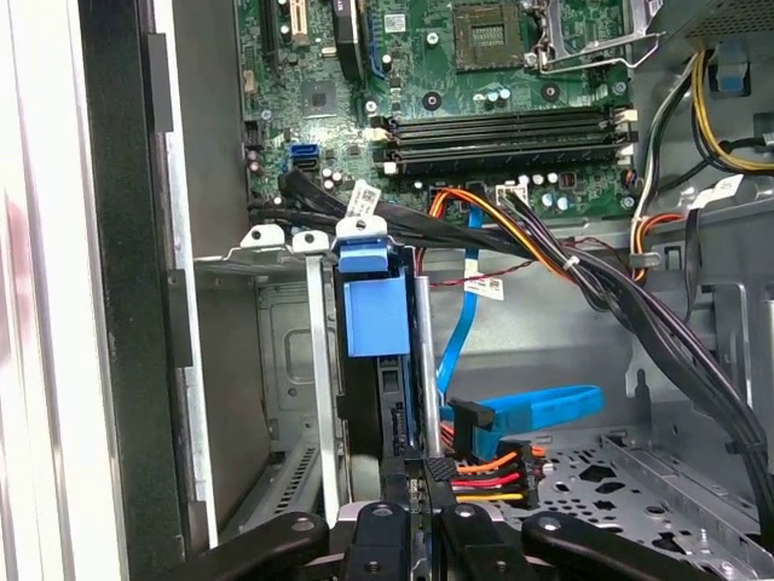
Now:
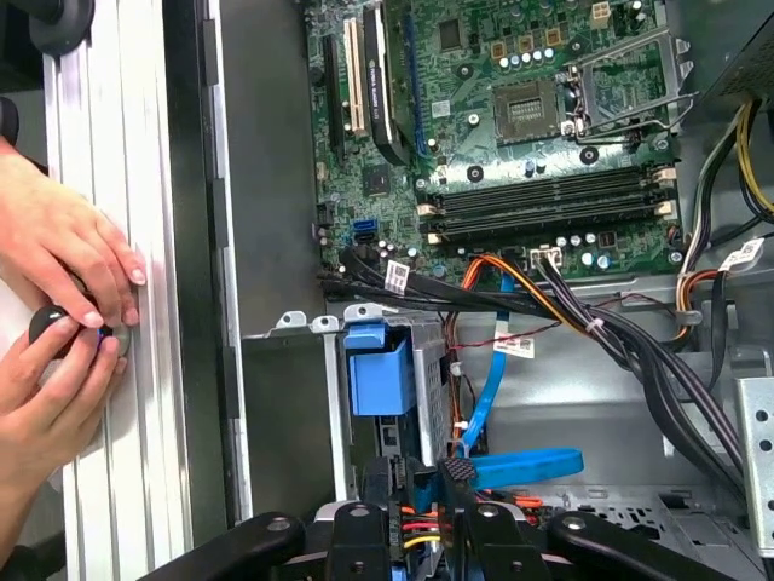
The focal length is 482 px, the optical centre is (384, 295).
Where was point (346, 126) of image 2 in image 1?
[283, 29]
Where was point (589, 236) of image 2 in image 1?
[551, 176]
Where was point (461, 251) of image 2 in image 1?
[418, 185]
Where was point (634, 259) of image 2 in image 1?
[589, 203]
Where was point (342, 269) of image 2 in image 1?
[279, 200]
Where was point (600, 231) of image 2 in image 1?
[561, 171]
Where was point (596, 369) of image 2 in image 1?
[545, 316]
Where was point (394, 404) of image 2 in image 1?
[400, 341]
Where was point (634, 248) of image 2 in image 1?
[590, 192]
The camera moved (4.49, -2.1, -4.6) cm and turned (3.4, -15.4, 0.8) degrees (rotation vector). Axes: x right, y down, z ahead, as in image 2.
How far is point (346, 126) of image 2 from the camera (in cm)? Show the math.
Same point in image 1: (283, 29)
Lens distortion: small
With the camera's turn undone = (283, 29) rotated by (-3.4, 15.4, -0.8) degrees = (412, 71)
Disparity in x = 412 - 346 = 66 px
Pixels from centre = 412 - 384 = 28 px
Depth = (focal length * move right - pixels from centre * move ahead) / disparity = (482 * 4.49 - 28 * (-4.6)) / 66 = (2164.18 - (-128.8)) / 66 = 2292.98 / 66 = 34.7 cm
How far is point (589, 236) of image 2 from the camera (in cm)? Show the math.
Same point in image 1: (551, 176)
Lens distortion: small
With the camera's turn undone = (551, 176) rotated by (-3.4, 15.4, -0.8) degrees = (710, 188)
Disparity in x = 710 - 589 = 121 px
Pixels from centre = 710 - 384 = 326 px
Depth = (focal length * move right - pixels from centre * move ahead) / disparity = (482 * 4.49 - 326 * (-4.6)) / 121 = (2164.18 - (-1499.6)) / 121 = 3663.78 / 121 = 30.3 cm
